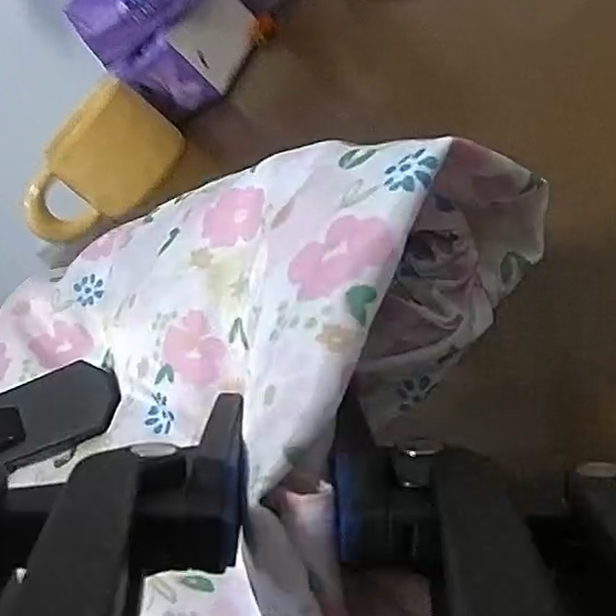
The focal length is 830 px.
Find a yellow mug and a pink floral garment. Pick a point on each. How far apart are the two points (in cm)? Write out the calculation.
Yellow mug: pixel (118, 149), depth: about 64.1 cm
Pink floral garment: pixel (327, 264), depth: about 13.7 cm
Gap across the image: about 15.1 cm
Depth gap = 64.1 - 13.7 = 50.4 cm
Straight-line distance = sqrt(gap across the image^2 + depth gap^2) = sqrt(15.1^2 + 50.4^2) = 52.6 cm
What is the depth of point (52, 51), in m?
1.124
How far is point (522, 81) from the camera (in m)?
0.351
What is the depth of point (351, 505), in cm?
9.1
